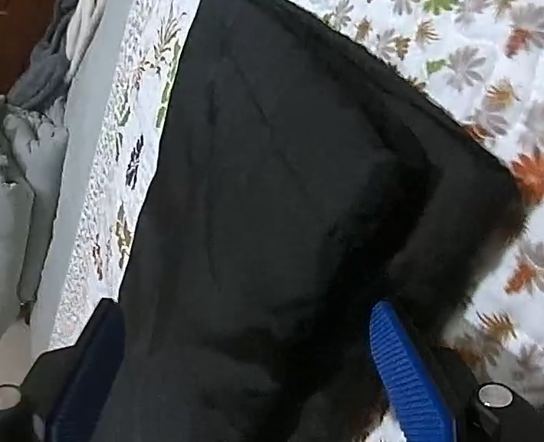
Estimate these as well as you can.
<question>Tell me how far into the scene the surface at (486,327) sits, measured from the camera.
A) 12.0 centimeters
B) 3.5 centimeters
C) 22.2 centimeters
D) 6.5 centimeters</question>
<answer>A</answer>
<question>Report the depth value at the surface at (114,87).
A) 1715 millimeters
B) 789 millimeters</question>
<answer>B</answer>
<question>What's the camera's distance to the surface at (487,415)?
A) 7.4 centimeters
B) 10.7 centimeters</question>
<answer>A</answer>
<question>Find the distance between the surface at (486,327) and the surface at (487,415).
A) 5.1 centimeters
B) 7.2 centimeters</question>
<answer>A</answer>
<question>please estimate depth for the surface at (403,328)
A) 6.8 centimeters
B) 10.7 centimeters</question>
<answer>B</answer>
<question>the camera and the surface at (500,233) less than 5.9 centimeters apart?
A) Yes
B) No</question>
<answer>B</answer>
